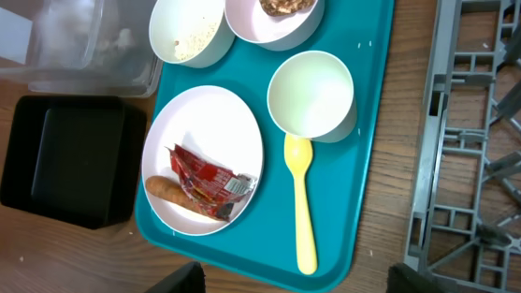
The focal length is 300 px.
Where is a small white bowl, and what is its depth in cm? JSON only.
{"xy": [254, 24], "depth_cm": 37.6}
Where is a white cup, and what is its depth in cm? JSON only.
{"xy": [311, 98], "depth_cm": 28.4}
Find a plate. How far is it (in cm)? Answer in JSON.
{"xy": [205, 122], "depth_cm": 39.7}
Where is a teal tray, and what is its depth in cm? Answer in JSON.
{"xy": [251, 248], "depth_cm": 35.8}
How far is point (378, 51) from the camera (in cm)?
32.0
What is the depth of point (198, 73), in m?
0.417
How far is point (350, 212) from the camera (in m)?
0.312
